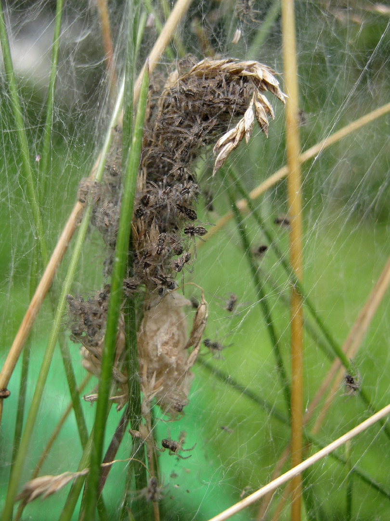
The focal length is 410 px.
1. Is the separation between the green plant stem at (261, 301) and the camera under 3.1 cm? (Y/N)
N.
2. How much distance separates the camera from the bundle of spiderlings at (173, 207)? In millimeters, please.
50
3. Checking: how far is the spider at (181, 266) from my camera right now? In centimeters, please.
5.3
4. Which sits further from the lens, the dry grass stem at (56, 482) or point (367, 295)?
point (367, 295)
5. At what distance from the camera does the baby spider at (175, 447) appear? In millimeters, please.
57
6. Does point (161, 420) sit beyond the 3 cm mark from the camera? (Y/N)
Y.
